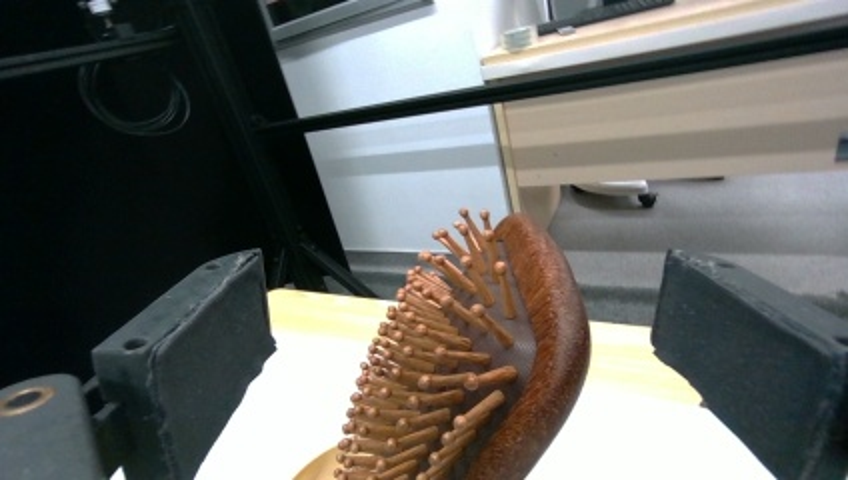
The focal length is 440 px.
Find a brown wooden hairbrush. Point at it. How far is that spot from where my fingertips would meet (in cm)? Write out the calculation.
Where the fingertips would meet: at (457, 264), depth ≈ 11.2 cm
Brown wooden hairbrush: at (469, 383), depth ≈ 8.7 cm
Forward = object depth - fingertip depth = 8.7 - 11.2 = -2.5 cm
Right of the fingertips ≈ 0.0 cm
Down from the fingertips ≈ 2.2 cm
Straight-line distance = sqrt(forward^2 + right^2 + down^2) = sqrt((-2.5)^2 + 0.0^2 + 2.2^2) = 3.3 cm
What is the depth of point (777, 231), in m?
1.382
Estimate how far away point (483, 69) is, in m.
1.209
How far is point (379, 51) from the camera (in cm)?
132.7
